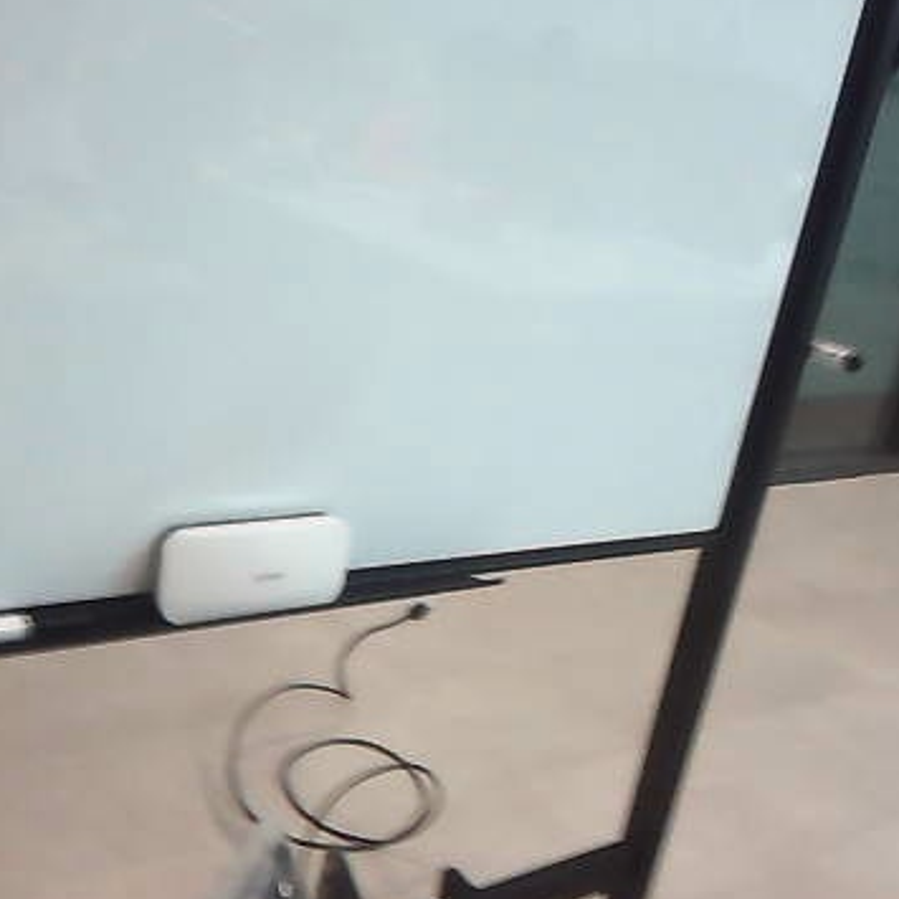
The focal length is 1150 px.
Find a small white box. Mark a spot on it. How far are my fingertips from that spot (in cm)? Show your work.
Where the fingertips would meet: pixel (299, 889), depth ≈ 9.5 cm
Small white box: pixel (224, 571), depth ≈ 71.2 cm
Ahead = object depth - fingertip depth = 71.2 - 9.5 = 61.7 cm
Right of the fingertips ≈ -10.7 cm
Down from the fingertips ≈ 5.0 cm
Straight-line distance = sqrt(ahead^2 + right^2 + down^2) = sqrt(61.7^2 + (-10.7)^2 + 5.0^2) = 62.8 cm
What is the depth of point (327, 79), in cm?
66.7
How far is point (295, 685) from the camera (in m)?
1.972
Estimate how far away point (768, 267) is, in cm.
94.6
